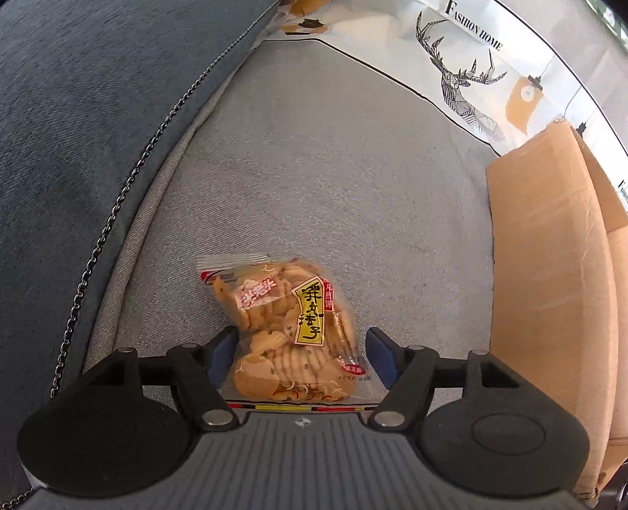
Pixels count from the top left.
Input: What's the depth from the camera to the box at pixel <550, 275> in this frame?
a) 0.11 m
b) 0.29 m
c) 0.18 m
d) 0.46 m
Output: c
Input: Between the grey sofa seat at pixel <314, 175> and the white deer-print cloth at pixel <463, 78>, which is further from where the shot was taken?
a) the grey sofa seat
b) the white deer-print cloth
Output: b
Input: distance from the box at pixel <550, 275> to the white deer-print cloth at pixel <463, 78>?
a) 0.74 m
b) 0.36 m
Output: b
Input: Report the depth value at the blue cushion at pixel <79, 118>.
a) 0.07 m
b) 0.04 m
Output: a
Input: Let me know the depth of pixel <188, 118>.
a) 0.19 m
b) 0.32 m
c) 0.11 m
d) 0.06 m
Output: a
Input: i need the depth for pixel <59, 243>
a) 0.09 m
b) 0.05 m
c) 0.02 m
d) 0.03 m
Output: a
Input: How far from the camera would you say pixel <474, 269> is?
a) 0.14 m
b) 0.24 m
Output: b
